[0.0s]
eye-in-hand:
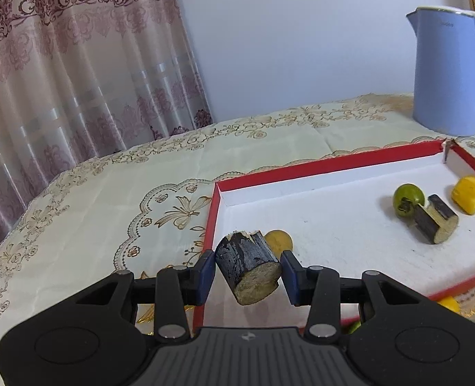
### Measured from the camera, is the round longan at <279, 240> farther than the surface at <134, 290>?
yep

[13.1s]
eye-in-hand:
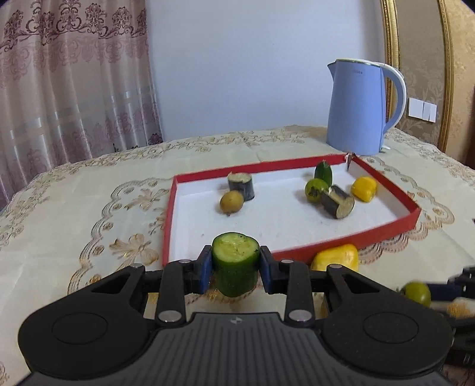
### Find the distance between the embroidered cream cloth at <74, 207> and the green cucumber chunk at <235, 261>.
363 mm

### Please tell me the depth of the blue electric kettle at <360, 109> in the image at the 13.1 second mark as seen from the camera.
426 mm

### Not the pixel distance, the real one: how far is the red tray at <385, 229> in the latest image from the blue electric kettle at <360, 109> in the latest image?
345 mm

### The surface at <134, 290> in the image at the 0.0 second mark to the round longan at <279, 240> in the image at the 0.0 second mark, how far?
143 mm

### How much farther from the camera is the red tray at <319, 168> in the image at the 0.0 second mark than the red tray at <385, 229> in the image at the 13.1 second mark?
78 mm

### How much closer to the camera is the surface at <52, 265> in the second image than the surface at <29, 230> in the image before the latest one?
186 mm

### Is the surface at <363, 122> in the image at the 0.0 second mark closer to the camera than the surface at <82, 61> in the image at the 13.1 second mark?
yep

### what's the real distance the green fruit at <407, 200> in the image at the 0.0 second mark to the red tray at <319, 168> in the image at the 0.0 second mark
110 mm

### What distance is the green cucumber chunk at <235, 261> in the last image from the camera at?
132 mm

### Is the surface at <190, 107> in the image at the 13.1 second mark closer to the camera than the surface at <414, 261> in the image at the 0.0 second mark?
nope

